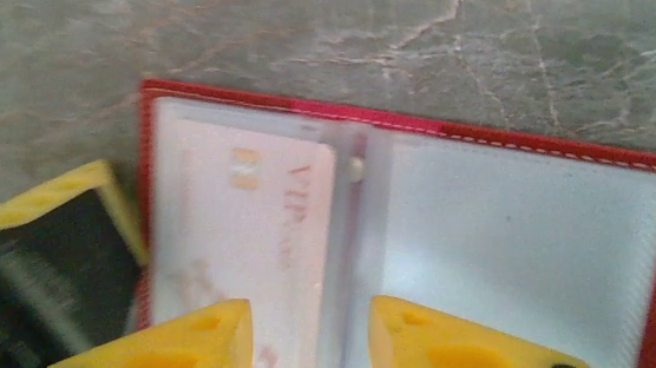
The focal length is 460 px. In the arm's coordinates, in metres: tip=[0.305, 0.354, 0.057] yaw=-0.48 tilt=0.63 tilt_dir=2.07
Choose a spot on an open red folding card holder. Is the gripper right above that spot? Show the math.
Open red folding card holder: at (526, 231)
Spot straight below the gripper: (381, 257)
Error right in the image ~ 0.036 m
Error up in the image ~ 0.013 m
Image right, in the arm's axes = (cos(yaw), sin(yaw)) = (cos(-0.48), sin(-0.48)) = (0.887, -0.462)
Image up, in the arm's axes = (-sin(yaw), cos(yaw)) = (0.462, 0.887)
Move = error right * image right + error up * image up = 0.036 * (0.887, -0.462) + 0.013 * (0.462, 0.887) = (0.038, -0.005) m
Goal = tip + move = (0.305, 0.354) + (0.038, -0.005) = (0.343, 0.349) m
Length of the move = sqrt(0.038**2 + (-0.005)**2) = 0.038 m
Lined up (within 0.02 m)? 0.038 >= 0.02, so no
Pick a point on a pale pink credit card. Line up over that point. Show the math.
Pale pink credit card: at (256, 219)
Spot straight below the gripper: (381, 257)
Error right in the image ~ -0.041 m
Error up in the image ~ 0.006 m
Image right, in the arm's axes = (cos(yaw), sin(yaw)) = (cos(-0.48), sin(-0.48)) = (0.887, -0.462)
Image up, in the arm's axes = (-sin(yaw), cos(yaw)) = (0.462, 0.887)
Move = error right * image right + error up * image up = -0.041 * (0.887, -0.462) + 0.006 * (0.462, 0.887) = (-0.034, 0.024) m
Goal = tip + move = (0.305, 0.354) + (-0.034, 0.024) = (0.271, 0.378) m
Length of the move = sqrt((-0.034)**2 + 0.024**2) = 0.042 m
Lined up before the move (within 0.02 m)? 0.042 >= 0.02, so no
